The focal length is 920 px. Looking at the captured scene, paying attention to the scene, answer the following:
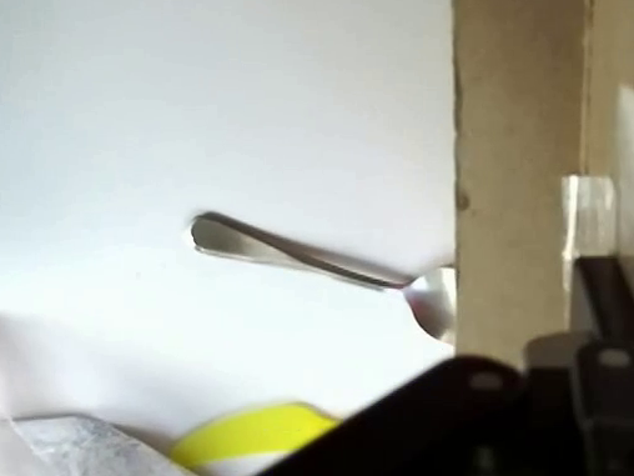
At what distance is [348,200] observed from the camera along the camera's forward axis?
439mm

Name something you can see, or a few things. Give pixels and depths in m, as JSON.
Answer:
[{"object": "spoon", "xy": [306, 260], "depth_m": 0.447}, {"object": "box", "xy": [518, 56], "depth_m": 0.190}]

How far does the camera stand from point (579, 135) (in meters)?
0.190

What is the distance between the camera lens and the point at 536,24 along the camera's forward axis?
188 millimetres

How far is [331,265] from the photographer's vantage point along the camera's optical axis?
0.444 m

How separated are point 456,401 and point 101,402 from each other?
1.304 feet

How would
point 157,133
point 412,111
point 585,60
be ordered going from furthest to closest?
point 157,133
point 412,111
point 585,60

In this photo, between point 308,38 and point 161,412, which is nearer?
point 308,38

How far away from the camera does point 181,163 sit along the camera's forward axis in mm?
462

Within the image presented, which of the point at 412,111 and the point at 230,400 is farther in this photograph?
the point at 230,400

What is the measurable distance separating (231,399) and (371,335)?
7.9cm

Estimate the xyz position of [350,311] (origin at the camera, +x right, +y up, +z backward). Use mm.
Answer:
(17, -35, -444)

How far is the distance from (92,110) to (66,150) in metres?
0.025

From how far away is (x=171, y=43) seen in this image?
1.499 feet

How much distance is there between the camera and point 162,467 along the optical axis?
1.534 ft

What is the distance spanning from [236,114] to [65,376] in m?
0.162

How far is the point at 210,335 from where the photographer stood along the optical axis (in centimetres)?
46.6

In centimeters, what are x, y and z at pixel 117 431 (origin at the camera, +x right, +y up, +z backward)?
(-9.8, -9.7, -48.3)
